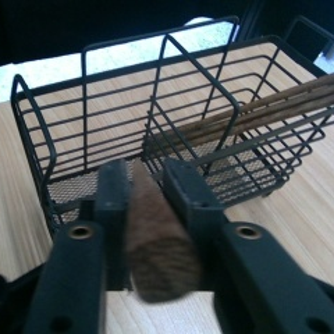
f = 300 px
Q1. is point column 41, row 100 more distant from the lens than point column 162, row 17
A1. No

Q2. is point column 59, row 27 more distant from the lens than point column 130, row 135
A2. Yes

Q3. is point column 50, row 75 more distant from the lens than point column 242, row 170
A3. Yes

Q4. How much distance separates the camera from point column 330, row 24? Answer in a sentence.
A4. It's 116.0 cm away.

Q5. How much distance lies between point column 50, row 75 and point column 242, row 170, point to point? Answer in a sentence.
A5. My estimate is 114.3 cm.

